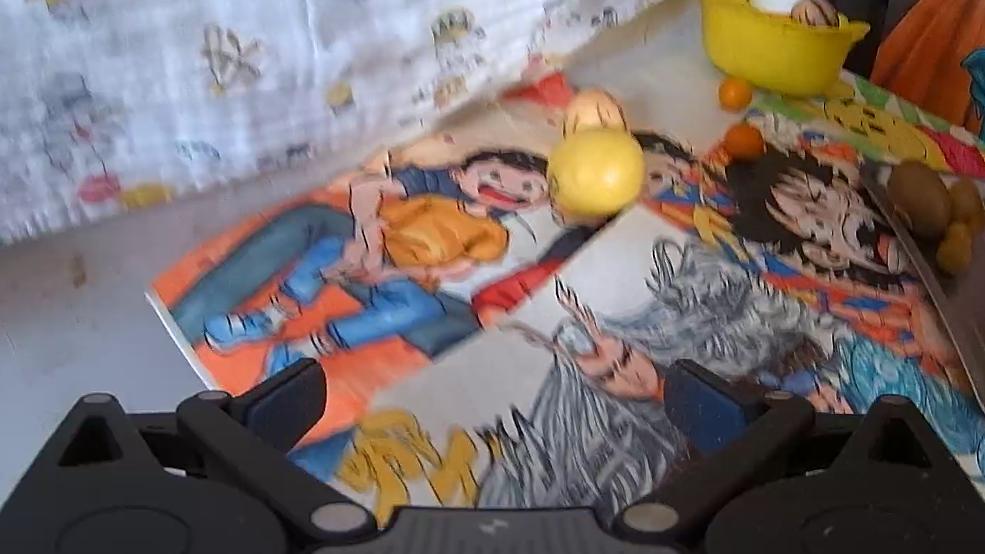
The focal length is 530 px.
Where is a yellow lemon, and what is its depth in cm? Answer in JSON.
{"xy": [595, 172], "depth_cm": 29.6}
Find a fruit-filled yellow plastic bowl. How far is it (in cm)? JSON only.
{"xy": [782, 56], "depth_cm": 46.3}
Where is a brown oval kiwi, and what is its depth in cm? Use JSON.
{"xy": [918, 192], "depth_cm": 30.2}
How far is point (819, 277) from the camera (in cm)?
28.2
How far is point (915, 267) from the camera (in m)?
0.287
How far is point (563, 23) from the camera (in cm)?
38.6
